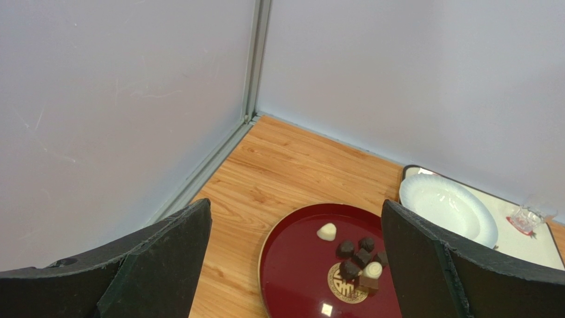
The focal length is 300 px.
I need the distance from the fingertips to the chocolate @ <344, 253>.
1. 15.6 inches
2. 9.6 inches
1

Tell me the sideways offset of the red plate @ <315, 305> relative to the end effector.
1. left 1.0 inches
2. right 1.0 inches
2

Suppose you drive the end effector forward by 4.8 inches. Would you still come up short of the red plate @ <315, 305>?
1. No
2. Yes
1

